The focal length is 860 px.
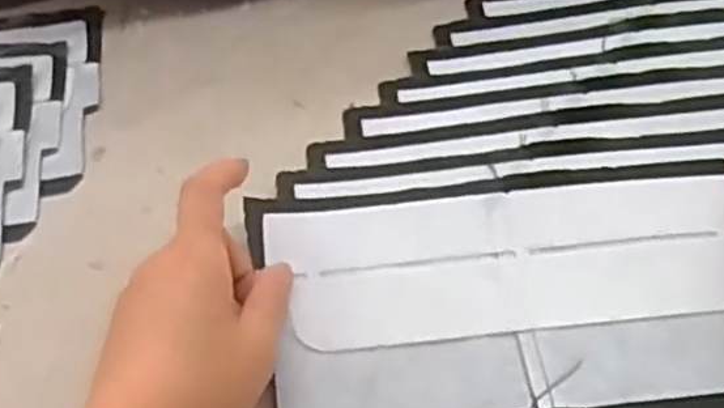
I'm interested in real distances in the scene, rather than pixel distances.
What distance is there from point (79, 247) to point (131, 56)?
0.395ft

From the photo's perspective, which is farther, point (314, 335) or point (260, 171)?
point (260, 171)

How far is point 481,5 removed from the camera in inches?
19.35

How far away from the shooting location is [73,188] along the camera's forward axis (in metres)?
0.422

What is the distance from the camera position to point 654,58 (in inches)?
18.10

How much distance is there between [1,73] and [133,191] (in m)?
0.103

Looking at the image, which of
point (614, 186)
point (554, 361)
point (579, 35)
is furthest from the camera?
point (579, 35)

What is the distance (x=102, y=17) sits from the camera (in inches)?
19.00

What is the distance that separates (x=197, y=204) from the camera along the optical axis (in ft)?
1.125

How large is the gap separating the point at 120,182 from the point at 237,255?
86 mm

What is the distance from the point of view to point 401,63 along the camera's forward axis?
0.467 meters

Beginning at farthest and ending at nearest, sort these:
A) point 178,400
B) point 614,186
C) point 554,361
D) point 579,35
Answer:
1. point 579,35
2. point 614,186
3. point 554,361
4. point 178,400

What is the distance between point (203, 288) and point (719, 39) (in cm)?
31.4

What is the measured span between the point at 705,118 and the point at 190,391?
0.291 metres

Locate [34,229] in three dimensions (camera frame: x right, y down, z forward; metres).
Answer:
(-0.158, 0.012, 0.408)

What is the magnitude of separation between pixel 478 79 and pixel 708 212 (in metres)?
0.131

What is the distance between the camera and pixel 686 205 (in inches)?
16.34

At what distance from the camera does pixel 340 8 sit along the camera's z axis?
49.3 centimetres

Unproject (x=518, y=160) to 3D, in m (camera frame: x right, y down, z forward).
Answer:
(0.076, -0.021, 0.423)

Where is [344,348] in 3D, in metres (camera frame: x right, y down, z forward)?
(-0.008, 0.062, 0.369)

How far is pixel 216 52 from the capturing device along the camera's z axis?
469 mm

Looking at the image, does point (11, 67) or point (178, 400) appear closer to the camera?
point (178, 400)

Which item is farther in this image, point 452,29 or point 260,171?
point 452,29
